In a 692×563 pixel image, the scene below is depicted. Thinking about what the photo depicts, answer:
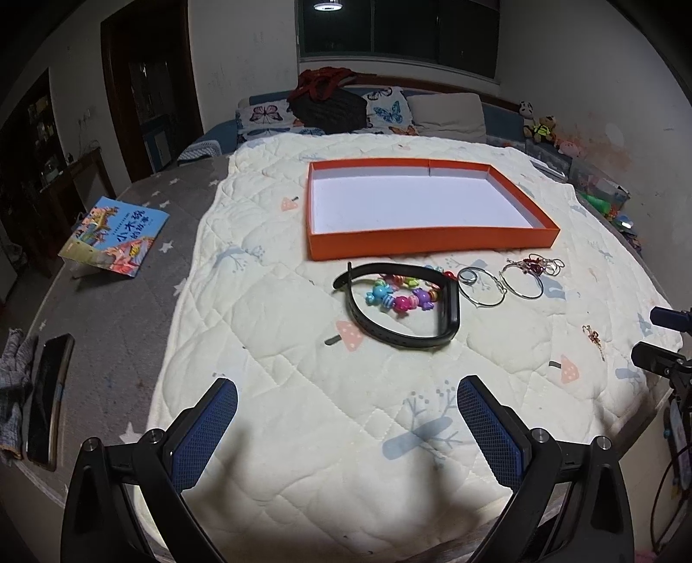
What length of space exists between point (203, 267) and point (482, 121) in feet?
6.847

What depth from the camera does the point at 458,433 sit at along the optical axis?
5.87 inches

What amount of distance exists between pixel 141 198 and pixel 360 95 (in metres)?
1.592

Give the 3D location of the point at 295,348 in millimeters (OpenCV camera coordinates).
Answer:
(-38, 35, 194)

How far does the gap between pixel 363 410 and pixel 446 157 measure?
1.565 feet

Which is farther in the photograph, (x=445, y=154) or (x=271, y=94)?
(x=271, y=94)

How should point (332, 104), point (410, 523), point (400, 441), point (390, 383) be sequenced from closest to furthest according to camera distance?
point (410, 523) → point (400, 441) → point (390, 383) → point (332, 104)

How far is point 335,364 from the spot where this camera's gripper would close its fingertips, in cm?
5.7

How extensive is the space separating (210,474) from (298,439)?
68 millimetres

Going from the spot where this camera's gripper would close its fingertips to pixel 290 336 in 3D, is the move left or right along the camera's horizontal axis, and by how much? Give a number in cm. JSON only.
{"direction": "left", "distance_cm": 4.2}

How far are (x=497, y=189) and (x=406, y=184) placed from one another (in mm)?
164

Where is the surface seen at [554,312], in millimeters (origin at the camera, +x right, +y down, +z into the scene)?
(211, 12, 210)

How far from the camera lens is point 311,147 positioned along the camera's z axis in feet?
1.508

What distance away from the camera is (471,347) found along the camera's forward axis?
0.192m

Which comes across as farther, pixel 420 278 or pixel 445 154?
pixel 445 154

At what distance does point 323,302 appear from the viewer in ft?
0.735

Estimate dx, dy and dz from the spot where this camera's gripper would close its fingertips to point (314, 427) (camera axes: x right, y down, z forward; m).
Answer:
(-0.020, 0.046, 0.026)

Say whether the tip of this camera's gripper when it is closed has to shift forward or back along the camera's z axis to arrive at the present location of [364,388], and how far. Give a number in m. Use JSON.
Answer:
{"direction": "forward", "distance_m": 0.044}

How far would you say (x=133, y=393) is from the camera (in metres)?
0.170

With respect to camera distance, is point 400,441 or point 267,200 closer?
point 400,441

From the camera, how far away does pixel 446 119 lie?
1.427 metres

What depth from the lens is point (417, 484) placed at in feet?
0.425

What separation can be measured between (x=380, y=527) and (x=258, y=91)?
7.015ft

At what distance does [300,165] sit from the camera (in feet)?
1.364

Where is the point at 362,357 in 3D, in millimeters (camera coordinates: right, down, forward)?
(12, 41, 190)

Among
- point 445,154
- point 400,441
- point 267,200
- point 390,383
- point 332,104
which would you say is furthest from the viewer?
point 332,104

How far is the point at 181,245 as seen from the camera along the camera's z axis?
296 millimetres
